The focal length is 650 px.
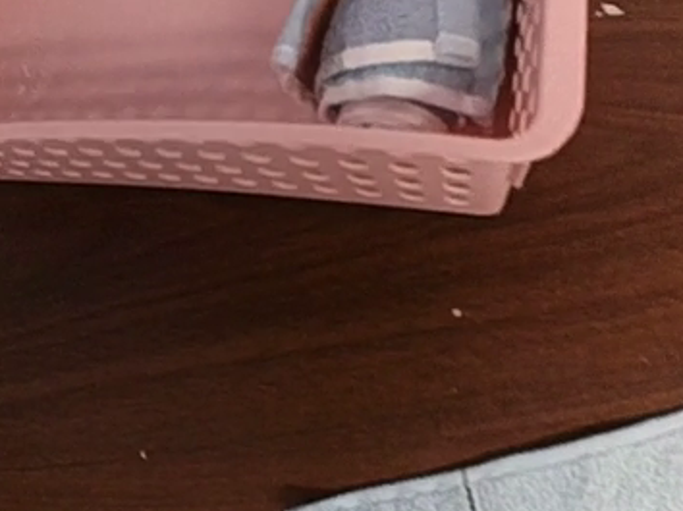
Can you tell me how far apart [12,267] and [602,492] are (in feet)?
0.841

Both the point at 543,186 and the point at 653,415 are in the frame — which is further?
the point at 543,186

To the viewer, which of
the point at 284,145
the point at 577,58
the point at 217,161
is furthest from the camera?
the point at 217,161

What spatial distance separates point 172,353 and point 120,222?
6.0 centimetres

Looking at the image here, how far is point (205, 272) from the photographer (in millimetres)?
245

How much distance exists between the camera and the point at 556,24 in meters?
0.154

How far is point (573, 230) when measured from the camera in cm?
22.5

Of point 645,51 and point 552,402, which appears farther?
point 645,51

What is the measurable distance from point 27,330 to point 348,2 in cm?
18.4

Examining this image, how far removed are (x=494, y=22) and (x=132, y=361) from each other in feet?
0.599

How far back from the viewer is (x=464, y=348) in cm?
22.3

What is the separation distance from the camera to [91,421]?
24.1 centimetres

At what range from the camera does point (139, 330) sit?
0.245 m

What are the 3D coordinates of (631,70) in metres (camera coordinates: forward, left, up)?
(0.234, -0.115, 0.075)

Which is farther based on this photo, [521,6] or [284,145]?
[521,6]

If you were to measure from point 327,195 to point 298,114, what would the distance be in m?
0.038

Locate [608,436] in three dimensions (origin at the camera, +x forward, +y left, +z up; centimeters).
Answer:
(20.7, -9.4, -6.2)

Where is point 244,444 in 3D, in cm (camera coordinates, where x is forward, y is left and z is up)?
(22.9, 3.6, -6.9)

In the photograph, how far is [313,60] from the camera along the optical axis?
21.4 cm

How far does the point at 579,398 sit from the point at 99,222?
20.0cm

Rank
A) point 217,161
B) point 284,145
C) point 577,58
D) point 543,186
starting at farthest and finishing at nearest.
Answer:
point 543,186
point 217,161
point 284,145
point 577,58

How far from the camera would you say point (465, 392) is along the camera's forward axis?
220 millimetres

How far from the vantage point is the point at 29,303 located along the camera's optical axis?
257mm
